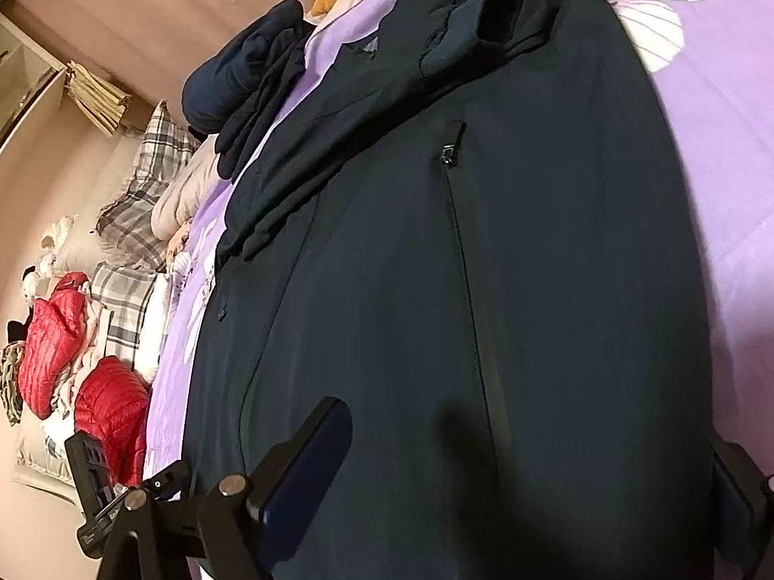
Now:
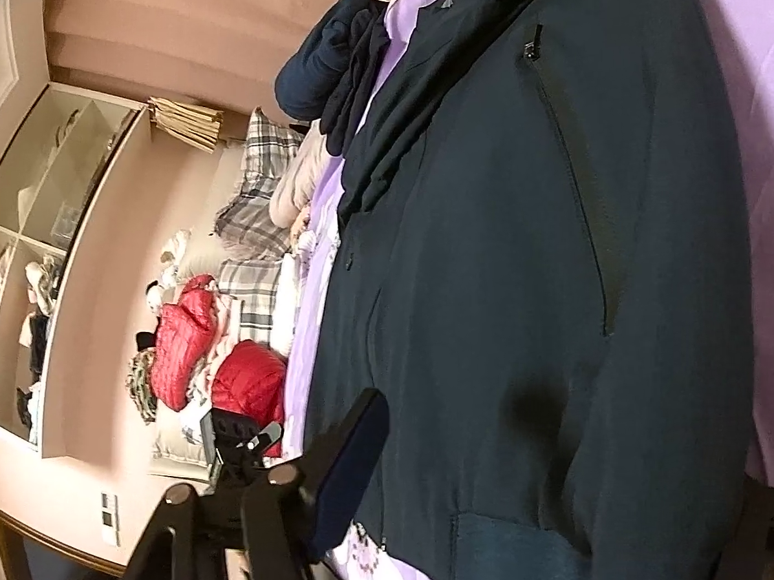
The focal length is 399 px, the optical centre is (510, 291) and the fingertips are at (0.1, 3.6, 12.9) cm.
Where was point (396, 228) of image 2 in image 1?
[278, 298]
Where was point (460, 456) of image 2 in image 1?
[346, 576]
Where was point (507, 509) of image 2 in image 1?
out of view
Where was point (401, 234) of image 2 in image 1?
[283, 305]
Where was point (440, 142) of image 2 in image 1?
[336, 219]
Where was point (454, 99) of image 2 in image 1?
[357, 173]
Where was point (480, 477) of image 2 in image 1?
out of view
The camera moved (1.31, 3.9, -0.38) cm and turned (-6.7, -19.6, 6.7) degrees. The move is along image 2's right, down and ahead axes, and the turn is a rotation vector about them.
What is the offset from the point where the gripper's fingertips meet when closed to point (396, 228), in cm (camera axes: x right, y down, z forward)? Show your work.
In image 1: (278, 298)
Lens distortion: too large to triangulate
Depth by eye ~ 30.8 cm
Right of the camera ~ -9.1 cm
Down from the camera ~ -5.1 cm
From the fingertips = (right, down, depth) - fingertips = (-9.1, -5.1, 30.8) - (0.1, 3.6, 12.9) = (-9.2, -8.7, 17.9) cm
If I closed now, would that point be between the fingertips? no
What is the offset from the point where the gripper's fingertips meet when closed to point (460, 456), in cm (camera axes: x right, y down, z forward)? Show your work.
In image 1: (346, 576)
Lens distortion: too large to triangulate
Depth by eye ~ 15.7 cm
Right of the camera ~ -2.1 cm
Down from the camera ~ 7.0 cm
From the fingertips = (right, down, depth) - fingertips = (-2.1, 7.0, 15.7) - (0.1, 3.6, 12.9) = (-2.2, 3.4, 2.8) cm
If I closed now, would that point be between the fingertips? no
